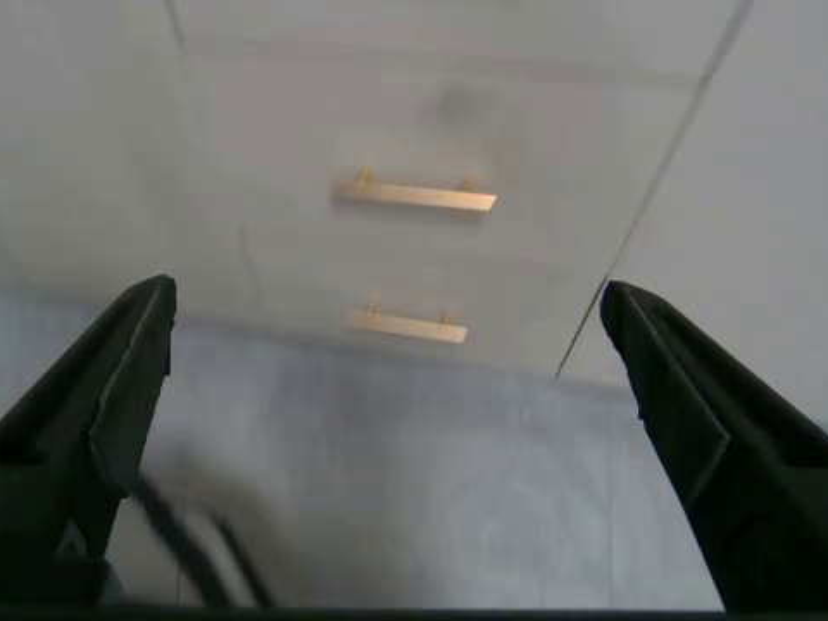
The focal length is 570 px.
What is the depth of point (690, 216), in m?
0.519
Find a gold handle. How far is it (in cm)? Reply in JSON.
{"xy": [363, 190], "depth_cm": 55.4}
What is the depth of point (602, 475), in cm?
78.6
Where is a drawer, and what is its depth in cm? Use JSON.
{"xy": [642, 35], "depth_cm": 39.7}
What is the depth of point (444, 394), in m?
0.858
